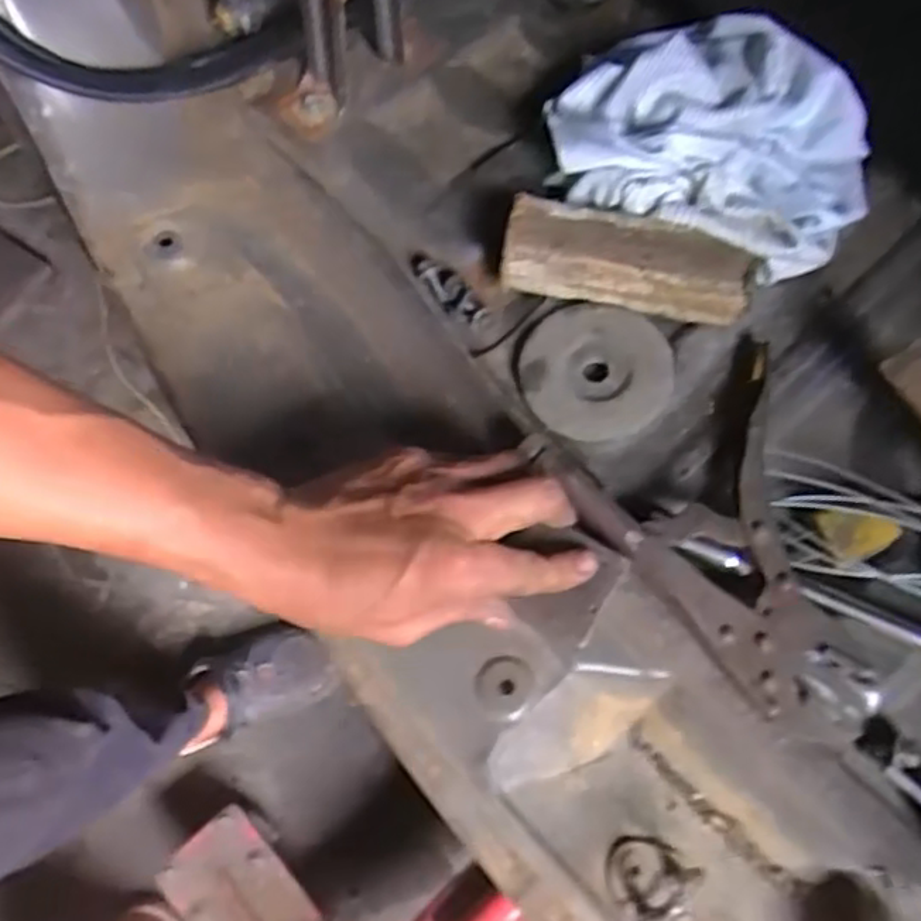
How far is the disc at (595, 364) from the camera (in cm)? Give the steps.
Edge pixels: (515, 373), (675, 373)
Real span ≈ 9.5 cm
Span in the image = 675 − 515 = 160 px
Focal length ≈ 860 px
Distance = focal length × real span ÷ span in the image = 860 × 9.5 ÷ 160 = 51.1 cm
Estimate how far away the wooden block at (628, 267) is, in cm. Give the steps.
Edge pixels: (504, 239), (748, 288)
Real span ≈ 15.2 cm
Span in the image = √((748 − 504)² + (288 − 239)²) = 249 px
Distance = focal length × real span ÷ span in the image = 860 × 15.2 ÷ 249 = 52.5 cm
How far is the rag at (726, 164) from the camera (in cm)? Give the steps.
Edge pixels: (553, 148), (868, 148)
Real span ≈ 20.3 cm
Span in the image = 868 − 553 = 315 px
Distance = focal length × real span ÷ span in the image = 860 × 20.3 ÷ 315 = 55.4 cm
